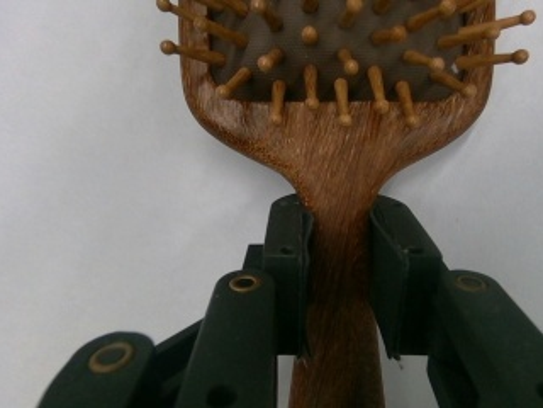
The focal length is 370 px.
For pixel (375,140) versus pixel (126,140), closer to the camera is pixel (375,140).
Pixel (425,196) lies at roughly 10.5 cm from the camera.
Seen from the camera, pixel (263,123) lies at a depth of 8.2 cm.
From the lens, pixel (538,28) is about 9.8 cm away.
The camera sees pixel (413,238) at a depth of 7.4 cm.
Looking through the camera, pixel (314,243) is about 8.4 cm away.
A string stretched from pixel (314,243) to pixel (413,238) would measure 2.2 cm.
